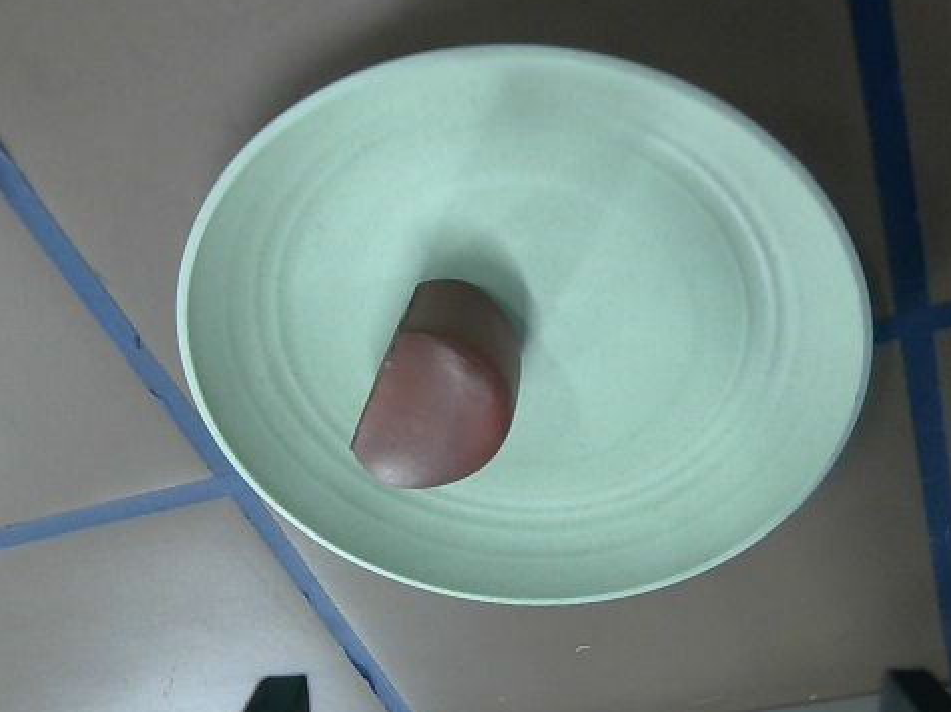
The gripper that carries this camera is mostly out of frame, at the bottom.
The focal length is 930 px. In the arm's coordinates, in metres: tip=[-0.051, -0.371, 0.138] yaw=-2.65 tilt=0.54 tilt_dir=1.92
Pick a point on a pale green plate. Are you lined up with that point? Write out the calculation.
Pale green plate: at (675, 265)
Spot straight below the gripper: (597, 275)
Gap right in the image: about 0.022 m
Gap up in the image: about 0.004 m
Image right, in the arm's axes = (cos(yaw), sin(yaw)) = (cos(-2.65), sin(-2.65)) = (-0.882, -0.472)
Image up, in the arm's axes = (-sin(yaw), cos(yaw)) = (0.472, -0.882)
Move = gap right * image right + gap up * image up = 0.022 * (-0.882, -0.472) + 0.004 * (0.472, -0.882) = (-0.018, -0.014) m
New position = tip + move = (-0.051, -0.371) + (-0.018, -0.014) = (-0.069, -0.385) m
Distance to move = sqrt((-0.018)^2 + (-0.014)^2) = 0.023 m
Lined up (within 0.02 m)? 0.023 >= 0.02, so no
